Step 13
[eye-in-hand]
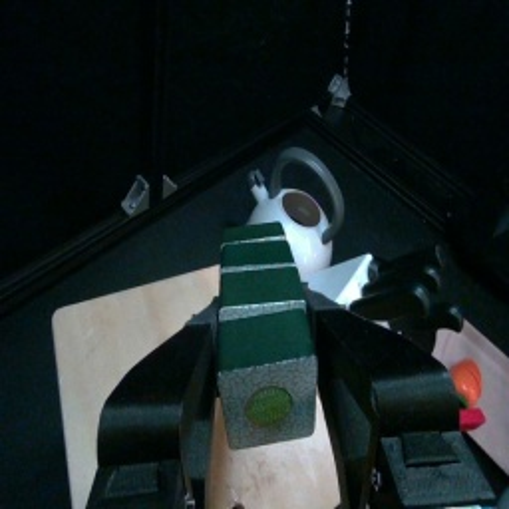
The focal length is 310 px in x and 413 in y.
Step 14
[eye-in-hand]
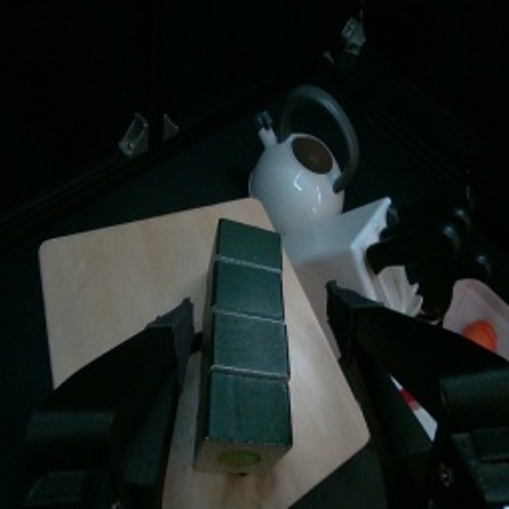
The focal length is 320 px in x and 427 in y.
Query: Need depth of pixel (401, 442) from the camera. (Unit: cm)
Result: Around 10.3 cm.
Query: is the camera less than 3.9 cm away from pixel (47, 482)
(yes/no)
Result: No.
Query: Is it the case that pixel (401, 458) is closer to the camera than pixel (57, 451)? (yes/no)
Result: No.
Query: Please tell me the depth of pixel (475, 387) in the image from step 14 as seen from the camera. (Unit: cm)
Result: Around 7.3 cm.
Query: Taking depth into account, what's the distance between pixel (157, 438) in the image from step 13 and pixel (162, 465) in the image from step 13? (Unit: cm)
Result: Around 0.5 cm.
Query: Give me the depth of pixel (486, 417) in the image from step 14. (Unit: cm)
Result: Around 7.3 cm.
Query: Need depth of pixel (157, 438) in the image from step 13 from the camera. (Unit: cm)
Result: Around 6.9 cm.
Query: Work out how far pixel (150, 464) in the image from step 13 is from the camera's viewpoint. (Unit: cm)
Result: Around 6.9 cm.
